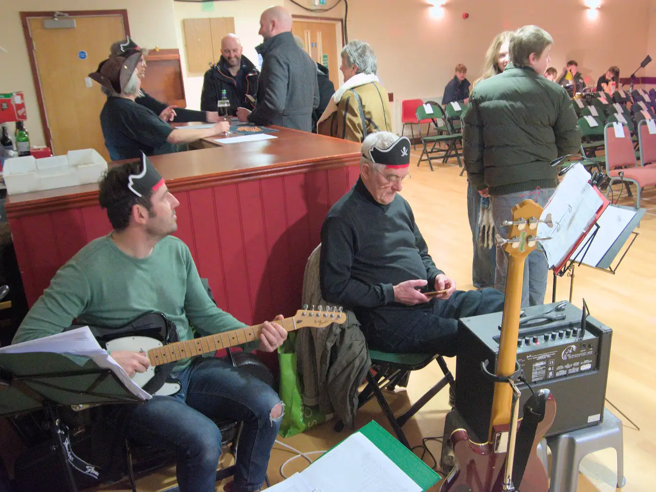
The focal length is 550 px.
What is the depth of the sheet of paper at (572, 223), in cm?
189.4
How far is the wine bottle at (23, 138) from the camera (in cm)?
396.3
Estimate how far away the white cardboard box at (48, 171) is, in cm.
203.9
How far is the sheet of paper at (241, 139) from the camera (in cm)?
298.4
